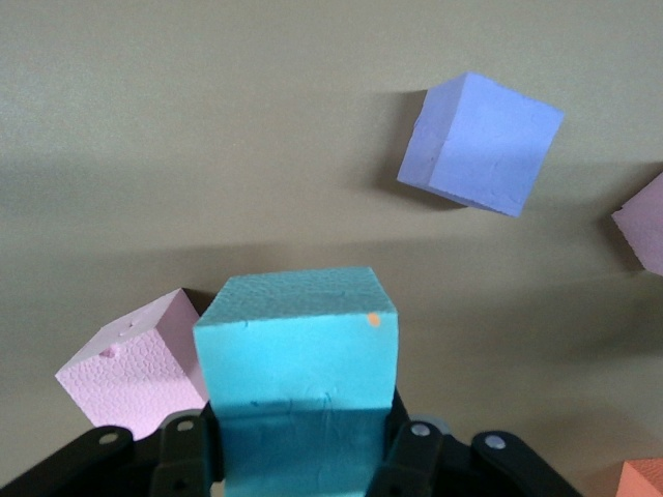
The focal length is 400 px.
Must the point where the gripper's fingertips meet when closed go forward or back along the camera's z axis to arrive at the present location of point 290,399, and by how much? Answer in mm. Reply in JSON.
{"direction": "back", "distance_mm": 46}

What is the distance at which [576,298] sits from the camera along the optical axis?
0.31 meters

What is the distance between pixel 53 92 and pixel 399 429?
0.863 feet

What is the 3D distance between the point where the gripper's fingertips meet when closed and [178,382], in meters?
0.10

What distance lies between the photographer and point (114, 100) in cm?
23.9

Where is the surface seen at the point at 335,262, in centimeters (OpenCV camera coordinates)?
(0.0, 0.7, 28.2)

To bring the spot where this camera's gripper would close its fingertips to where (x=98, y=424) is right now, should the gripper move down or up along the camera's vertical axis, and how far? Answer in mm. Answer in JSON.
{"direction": "down", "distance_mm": 34}

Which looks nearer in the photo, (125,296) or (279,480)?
(279,480)

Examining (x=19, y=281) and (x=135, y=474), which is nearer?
(x=135, y=474)

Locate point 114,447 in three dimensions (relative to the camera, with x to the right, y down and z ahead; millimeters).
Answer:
(-58, 52, 106)

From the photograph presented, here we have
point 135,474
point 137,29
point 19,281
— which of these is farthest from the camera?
point 19,281

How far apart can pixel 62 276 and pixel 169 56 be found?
6.19 inches

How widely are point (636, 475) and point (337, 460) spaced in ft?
1.22

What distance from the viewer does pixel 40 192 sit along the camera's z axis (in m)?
0.25

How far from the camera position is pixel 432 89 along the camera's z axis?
0.25 metres

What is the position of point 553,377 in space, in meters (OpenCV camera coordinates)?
(0.181, 0.103, 0.330)

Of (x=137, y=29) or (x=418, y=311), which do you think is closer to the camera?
(x=137, y=29)

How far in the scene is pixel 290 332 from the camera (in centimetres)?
11.4

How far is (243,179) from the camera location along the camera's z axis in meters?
0.26

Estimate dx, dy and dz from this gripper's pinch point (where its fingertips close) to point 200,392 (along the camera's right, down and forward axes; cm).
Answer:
(-6.7, 1.8, 6.6)

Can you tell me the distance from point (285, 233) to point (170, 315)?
3.49 inches

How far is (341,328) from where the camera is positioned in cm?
11.4

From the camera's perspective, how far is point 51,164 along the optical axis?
0.800 ft

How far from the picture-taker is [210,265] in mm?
271

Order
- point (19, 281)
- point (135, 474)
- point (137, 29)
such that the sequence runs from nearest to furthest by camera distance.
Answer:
point (135, 474)
point (137, 29)
point (19, 281)

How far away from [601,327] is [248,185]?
299 millimetres

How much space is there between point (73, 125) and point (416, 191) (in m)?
0.22
